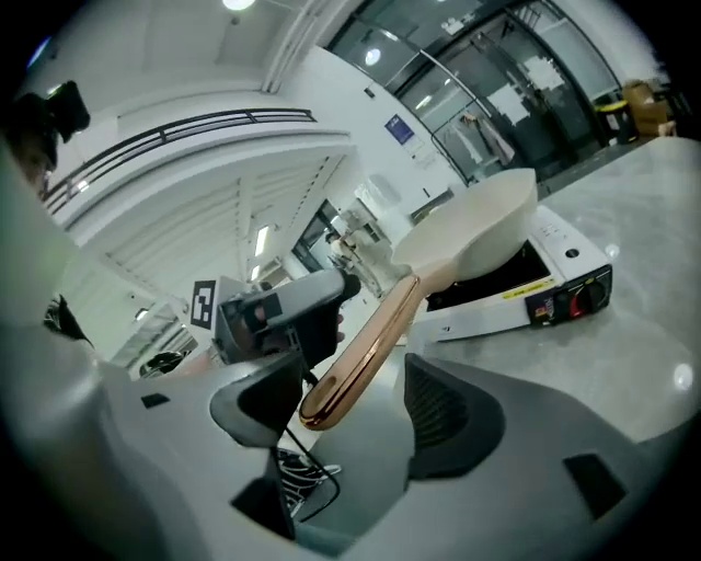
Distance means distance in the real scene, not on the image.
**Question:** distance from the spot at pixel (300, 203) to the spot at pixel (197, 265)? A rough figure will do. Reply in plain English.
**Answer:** I get 9 feet.

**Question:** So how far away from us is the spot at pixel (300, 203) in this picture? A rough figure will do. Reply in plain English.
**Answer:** Around 13 feet.

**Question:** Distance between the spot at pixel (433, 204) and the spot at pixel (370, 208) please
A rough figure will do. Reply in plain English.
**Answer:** Somewhere around 3 feet.

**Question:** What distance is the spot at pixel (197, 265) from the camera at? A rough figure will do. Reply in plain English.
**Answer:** About 8 feet.

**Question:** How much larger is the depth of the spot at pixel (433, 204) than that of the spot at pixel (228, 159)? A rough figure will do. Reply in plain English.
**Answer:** The spot at pixel (433, 204) is 4 feet farther back.

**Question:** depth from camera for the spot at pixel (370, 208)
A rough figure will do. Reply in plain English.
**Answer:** Looks like 9 feet.

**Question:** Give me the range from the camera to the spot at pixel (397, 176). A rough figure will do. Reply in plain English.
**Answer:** 8 feet, roughly.

